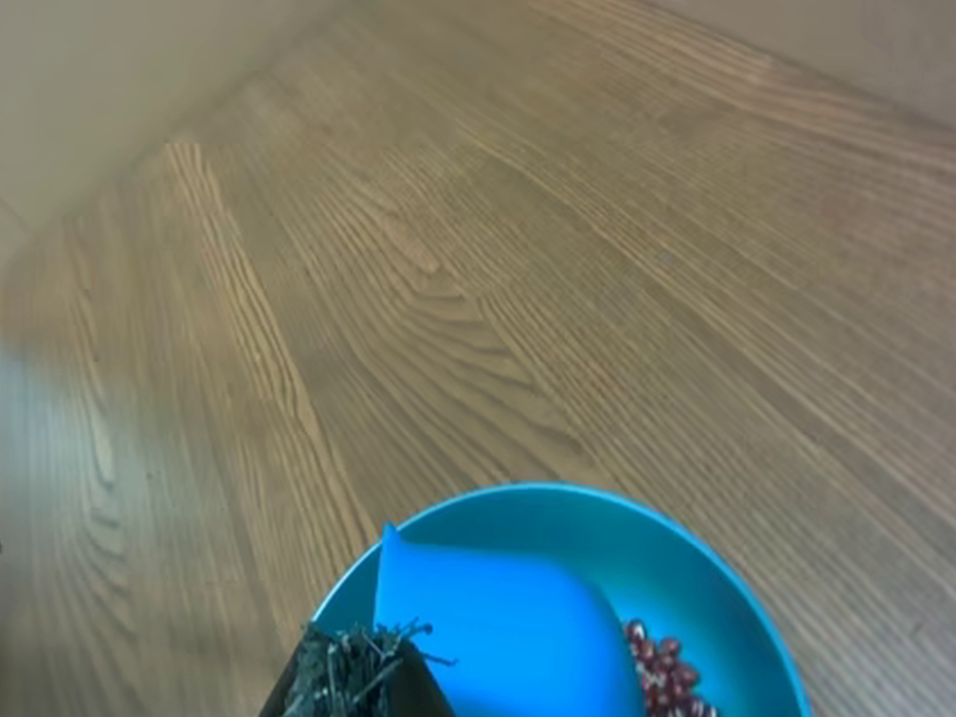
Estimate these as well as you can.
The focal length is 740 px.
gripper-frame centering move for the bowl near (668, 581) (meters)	right by 0.10 / down by 0.09
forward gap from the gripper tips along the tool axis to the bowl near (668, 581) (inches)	5
